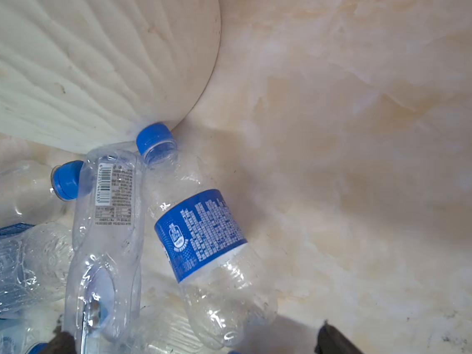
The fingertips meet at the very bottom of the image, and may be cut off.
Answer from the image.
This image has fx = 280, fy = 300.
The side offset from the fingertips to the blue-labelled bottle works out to 0.6cm right.
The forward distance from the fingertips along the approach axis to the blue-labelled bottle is 8.3cm.
